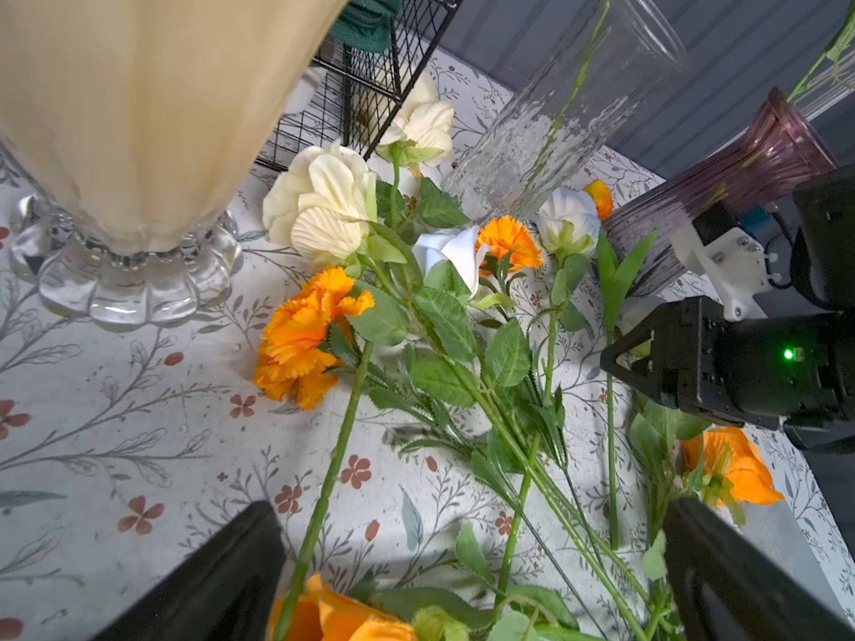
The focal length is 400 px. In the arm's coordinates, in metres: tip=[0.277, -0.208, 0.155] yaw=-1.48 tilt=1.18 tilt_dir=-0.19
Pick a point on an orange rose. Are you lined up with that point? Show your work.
Orange rose: pixel (330, 620)
Going straight down, the gripper lands at: (306, 560)
Offset right in the image: about -0.002 m
Offset up in the image: about -0.020 m
Image right, in the arm's axes = (cos(yaw), sin(yaw)) = (cos(-1.48), sin(-1.48)) = (0.091, -0.996)
Image up, in the arm's axes = (-sin(yaw), cos(yaw)) = (0.996, 0.091)
Move = offset right * image right + offset up * image up = -0.002 * (0.091, -0.996) + (-0.020) * (0.996, 0.091) = (-0.020, 0.000) m
Target = tip + move = (0.277, -0.208) + (-0.020, 0.000) = (0.257, -0.208) m
Length of the move = sqrt((-0.020)^2 + 0.000^2) = 0.02000 m
Lined up (within 0.02 m)? 0.02000 >= 0.02, so no
